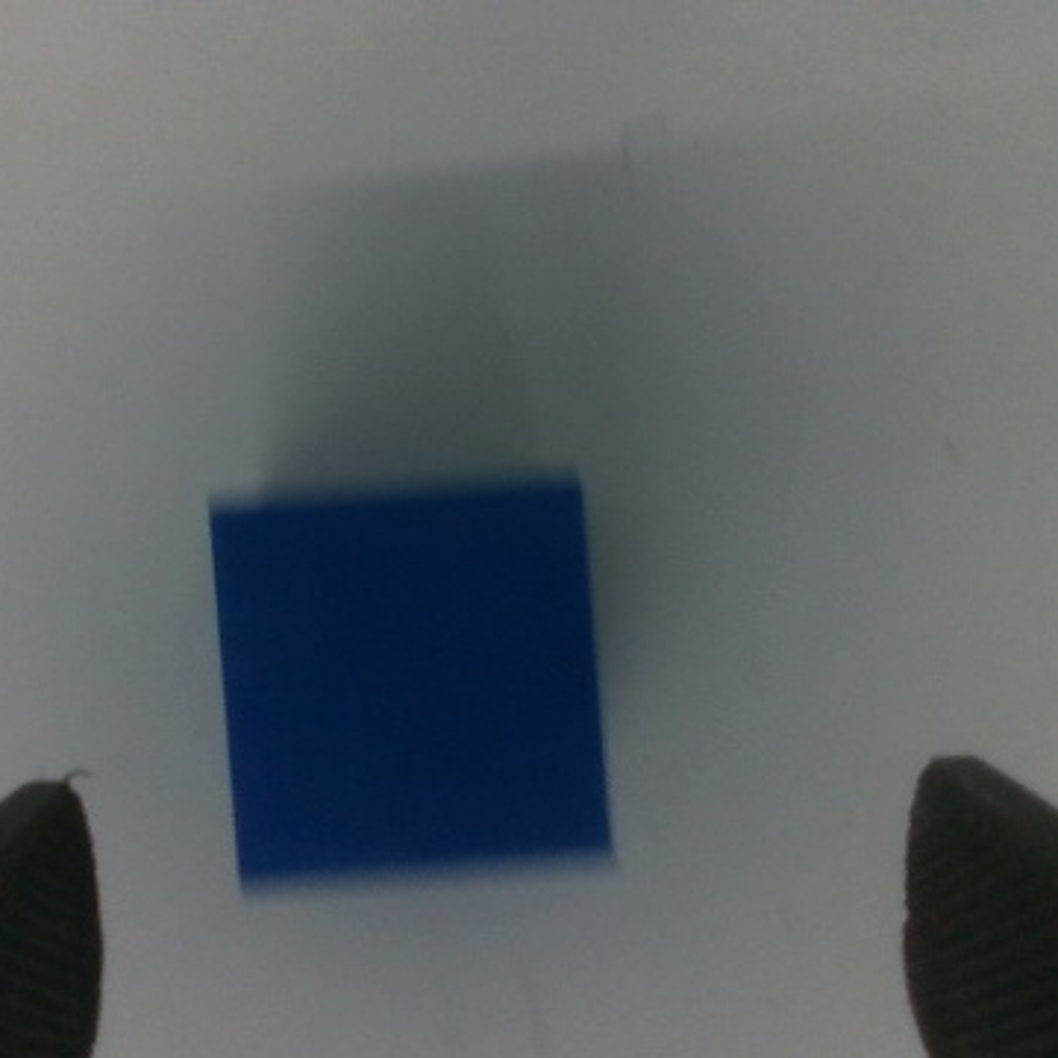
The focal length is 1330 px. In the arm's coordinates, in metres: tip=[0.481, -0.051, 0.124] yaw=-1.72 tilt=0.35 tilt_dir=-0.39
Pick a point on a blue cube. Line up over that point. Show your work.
Blue cube: at (409, 683)
Going straight down, the gripper lands at: (448, 748)
Offset right in the picture ≈ -0.005 m
Offset up in the picture ≈ 0.009 m
Picture right, in the arm's axes = (cos(yaw), sin(yaw)) = (cos(-1.72), sin(-1.72)) = (-0.149, -0.989)
Picture up, in the arm's axes = (-sin(yaw), cos(yaw)) = (0.989, -0.149)
Move = offset right × picture right + offset up × picture up = -0.005 × (-0.149, -0.989) + 0.009 × (0.989, -0.149) = (0.010, 0.004) m
New position = tip + move = (0.481, -0.051) + (0.010, 0.004) = (0.491, -0.047) m
Length of the move = √(0.010² + 0.004²) = 0.011 m
Lined up to begin with (within 0.02 m)? 0.011 < 0.02, so yes
